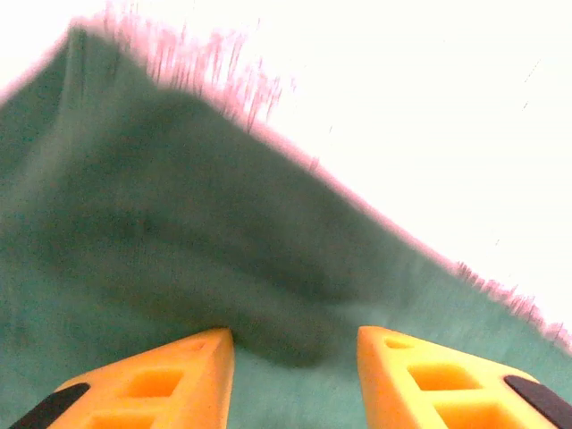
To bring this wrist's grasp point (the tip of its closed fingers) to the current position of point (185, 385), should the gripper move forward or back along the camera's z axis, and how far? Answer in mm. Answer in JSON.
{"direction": "back", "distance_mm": 30}

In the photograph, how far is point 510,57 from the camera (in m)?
0.12

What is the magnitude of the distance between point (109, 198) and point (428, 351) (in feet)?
0.29

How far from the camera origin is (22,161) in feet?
0.30

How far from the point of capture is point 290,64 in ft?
0.35

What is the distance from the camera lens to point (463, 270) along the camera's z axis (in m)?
0.12

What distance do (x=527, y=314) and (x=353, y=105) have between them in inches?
4.05

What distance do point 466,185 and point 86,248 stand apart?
0.403ft

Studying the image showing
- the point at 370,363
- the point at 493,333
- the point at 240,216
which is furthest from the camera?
the point at 493,333

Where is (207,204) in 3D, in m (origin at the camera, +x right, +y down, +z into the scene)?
(-0.024, -0.003, 0.101)

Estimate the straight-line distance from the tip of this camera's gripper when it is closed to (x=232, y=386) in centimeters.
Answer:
2.8

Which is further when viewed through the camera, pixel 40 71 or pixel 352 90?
pixel 352 90

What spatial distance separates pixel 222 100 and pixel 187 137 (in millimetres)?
15

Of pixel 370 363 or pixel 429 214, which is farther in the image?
pixel 429 214

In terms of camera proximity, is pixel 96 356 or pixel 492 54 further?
pixel 492 54

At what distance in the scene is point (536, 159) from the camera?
5.08 inches

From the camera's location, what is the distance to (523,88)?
0.13 m

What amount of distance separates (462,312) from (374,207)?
0.05m

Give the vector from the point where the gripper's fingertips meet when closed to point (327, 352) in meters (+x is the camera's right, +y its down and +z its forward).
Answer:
(0.011, 0.010, 0.019)

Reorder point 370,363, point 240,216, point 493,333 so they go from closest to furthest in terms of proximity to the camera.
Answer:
point 370,363 < point 240,216 < point 493,333

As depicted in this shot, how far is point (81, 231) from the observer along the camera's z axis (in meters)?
0.09

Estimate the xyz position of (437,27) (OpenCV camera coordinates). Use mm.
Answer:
(50, -64, 117)

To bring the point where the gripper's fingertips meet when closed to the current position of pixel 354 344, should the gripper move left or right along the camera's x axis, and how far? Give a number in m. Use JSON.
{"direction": "right", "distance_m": 0.020}

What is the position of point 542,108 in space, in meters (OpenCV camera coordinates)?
(0.095, -0.040, 0.129)

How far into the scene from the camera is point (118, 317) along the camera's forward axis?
98mm

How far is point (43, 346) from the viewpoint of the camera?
3.68 inches
